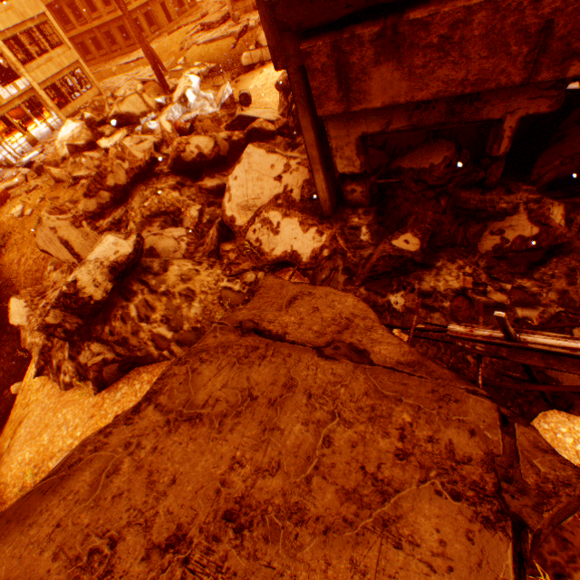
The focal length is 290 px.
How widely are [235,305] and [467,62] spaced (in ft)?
12.4

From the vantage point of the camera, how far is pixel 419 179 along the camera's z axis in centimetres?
360

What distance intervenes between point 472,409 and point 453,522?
0.71m

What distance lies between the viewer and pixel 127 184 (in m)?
6.65

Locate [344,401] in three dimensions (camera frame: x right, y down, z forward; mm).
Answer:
(384, 783, 2029)

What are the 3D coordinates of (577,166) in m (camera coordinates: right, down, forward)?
(3.19, -1.37, 3.22)

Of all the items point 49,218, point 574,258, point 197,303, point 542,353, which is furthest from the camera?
point 49,218

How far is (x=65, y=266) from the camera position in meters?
8.25

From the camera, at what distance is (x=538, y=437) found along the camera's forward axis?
170 centimetres

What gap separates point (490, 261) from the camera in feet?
11.6

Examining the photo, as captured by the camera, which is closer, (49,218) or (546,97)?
(546,97)

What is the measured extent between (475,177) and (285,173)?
120 inches

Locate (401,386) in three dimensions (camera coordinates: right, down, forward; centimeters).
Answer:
(79, 69, 206)

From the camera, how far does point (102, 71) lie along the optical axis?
33.1 meters

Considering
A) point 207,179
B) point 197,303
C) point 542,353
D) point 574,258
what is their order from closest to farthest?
point 542,353 < point 574,258 < point 197,303 < point 207,179

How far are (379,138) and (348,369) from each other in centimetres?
447

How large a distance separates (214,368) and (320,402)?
948 millimetres

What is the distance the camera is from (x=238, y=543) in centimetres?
140

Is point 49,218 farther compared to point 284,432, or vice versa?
point 49,218

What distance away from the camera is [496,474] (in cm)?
155

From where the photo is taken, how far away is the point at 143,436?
1.99 metres

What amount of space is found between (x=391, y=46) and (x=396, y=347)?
2487 millimetres

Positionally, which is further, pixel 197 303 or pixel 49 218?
pixel 49 218
